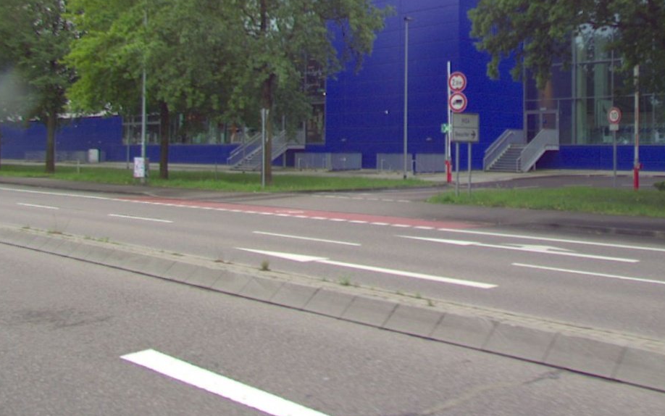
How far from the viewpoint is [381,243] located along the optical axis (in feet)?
41.2

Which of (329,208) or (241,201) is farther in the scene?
(241,201)

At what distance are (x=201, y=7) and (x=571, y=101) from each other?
25234 mm

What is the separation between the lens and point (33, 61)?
47184mm

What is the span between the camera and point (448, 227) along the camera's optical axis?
16.1 m

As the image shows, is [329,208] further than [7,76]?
No

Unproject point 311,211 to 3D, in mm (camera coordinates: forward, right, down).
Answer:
(21525, -555, 100)

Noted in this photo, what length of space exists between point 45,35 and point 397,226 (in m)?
40.1

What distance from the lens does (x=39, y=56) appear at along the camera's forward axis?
47110 mm

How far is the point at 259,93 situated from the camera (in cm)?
3535

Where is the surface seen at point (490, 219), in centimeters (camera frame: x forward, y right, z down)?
(1785, 397, 29)

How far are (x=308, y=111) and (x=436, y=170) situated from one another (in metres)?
12.5

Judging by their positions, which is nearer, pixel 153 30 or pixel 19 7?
pixel 153 30

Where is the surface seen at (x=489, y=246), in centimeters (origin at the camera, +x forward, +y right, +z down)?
(1214, 267, 63)

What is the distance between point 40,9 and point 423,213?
40.2m

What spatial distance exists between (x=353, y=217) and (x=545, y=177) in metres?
23.5

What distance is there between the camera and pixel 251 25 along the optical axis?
35153 millimetres

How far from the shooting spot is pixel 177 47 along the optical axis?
35274 millimetres

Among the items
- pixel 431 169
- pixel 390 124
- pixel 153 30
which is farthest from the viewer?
pixel 390 124

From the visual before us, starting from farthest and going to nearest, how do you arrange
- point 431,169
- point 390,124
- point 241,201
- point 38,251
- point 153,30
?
1. point 390,124
2. point 431,169
3. point 153,30
4. point 241,201
5. point 38,251

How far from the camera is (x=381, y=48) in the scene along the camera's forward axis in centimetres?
4768

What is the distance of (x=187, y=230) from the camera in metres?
15.2

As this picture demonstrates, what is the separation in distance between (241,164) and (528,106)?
69.1 feet
